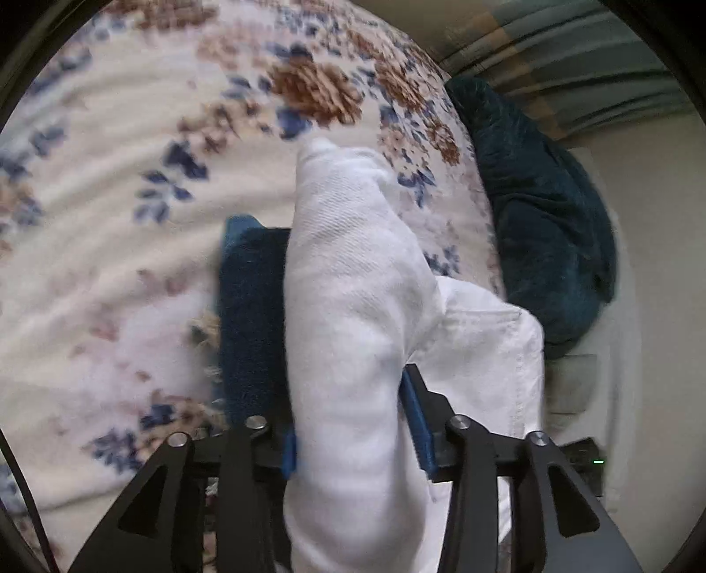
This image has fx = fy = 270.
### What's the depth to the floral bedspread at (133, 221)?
149 millimeters

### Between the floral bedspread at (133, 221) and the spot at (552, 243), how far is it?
699 millimeters

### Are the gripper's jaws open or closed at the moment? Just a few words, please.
Partly open

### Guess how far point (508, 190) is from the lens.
556 millimeters

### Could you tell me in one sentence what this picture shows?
A black two-fingered gripper is positioned around a bunched-up white garment lying on a cream floral-patterned bedspread, with dark blue fabric beside it and a dark teal cushion-like item in the background.

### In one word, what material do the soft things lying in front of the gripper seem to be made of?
Fabric

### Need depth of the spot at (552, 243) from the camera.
477 millimeters

